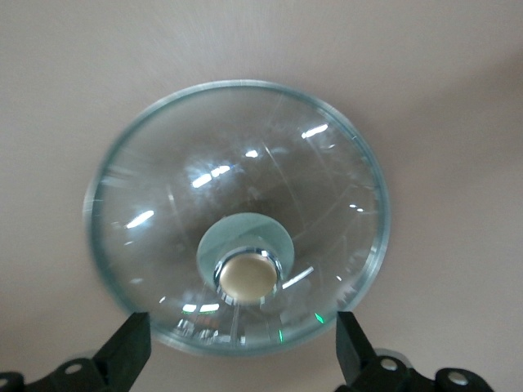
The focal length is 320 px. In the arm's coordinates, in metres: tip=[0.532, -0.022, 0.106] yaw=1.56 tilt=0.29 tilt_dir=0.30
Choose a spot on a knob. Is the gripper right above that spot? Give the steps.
Knob: at (248, 276)
Spot straight below the gripper: (241, 263)
Offset right in the picture: about 0.004 m
Offset up in the picture: about -0.010 m
Picture right, in the arm's axes = (cos(yaw), sin(yaw)) = (cos(1.56), sin(1.56)) = (0.011, 1.000)
Picture up, in the arm's axes = (-sin(yaw), cos(yaw)) = (-1.000, 0.011)
Move = offset right * picture right + offset up * picture up = 0.004 * (0.011, 1.000) + (-0.010) * (-1.000, 0.011) = (0.010, 0.004) m
Target = tip + move = (0.532, -0.022) + (0.010, 0.004) = (0.542, -0.018) m
Distance to move = sqrt(0.010^2 + 0.004^2) = 0.011 m
Lined up (within 0.02 m)? 0.011 < 0.02, so yes
